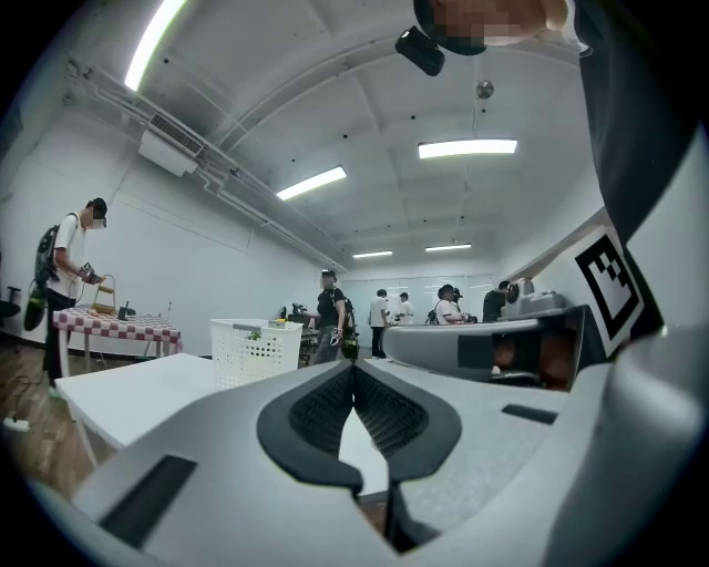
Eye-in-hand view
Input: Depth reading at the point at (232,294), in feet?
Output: Close to 8.9 ft.
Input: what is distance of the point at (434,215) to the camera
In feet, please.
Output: 12.9 ft or so.
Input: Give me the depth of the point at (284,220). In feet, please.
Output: Roughly 12.1 ft from the viewpoint.
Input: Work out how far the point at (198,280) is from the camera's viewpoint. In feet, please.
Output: Estimated at 7.1 ft.
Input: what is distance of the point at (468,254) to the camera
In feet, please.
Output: Roughly 14.8 ft.
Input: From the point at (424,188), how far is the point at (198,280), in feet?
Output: About 14.9 ft.
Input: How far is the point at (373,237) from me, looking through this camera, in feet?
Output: 16.3 ft from the camera.
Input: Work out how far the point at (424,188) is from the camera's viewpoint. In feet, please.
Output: 10.2 ft.
